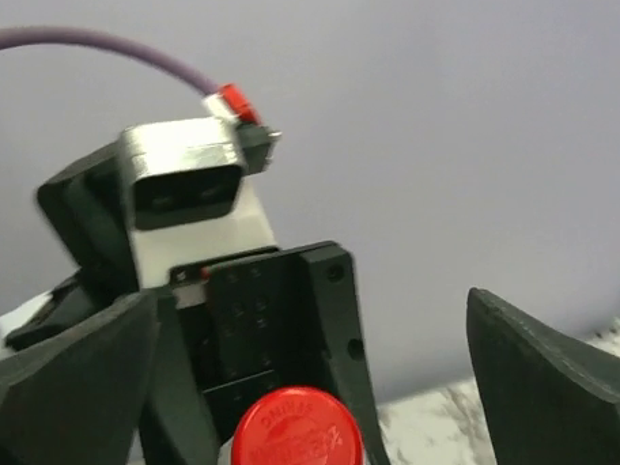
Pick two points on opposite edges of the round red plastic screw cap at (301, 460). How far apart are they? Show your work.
Real span ≈ 3.2 cm
Endpoints: (231, 460), (363, 460)
Apparent span = 363 - 231 = 132 px
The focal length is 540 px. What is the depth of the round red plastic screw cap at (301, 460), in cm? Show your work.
Depth = focal length * real span / apparent span = 540 * 3.2 / 132 = 13.1 cm
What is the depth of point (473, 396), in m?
0.84
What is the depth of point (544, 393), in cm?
9.3
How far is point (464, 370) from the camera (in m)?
0.91
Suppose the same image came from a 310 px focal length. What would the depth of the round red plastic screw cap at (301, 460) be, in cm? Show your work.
Depth = focal length * real span / apparent span = 310 * 3.2 / 132 = 7.5 cm
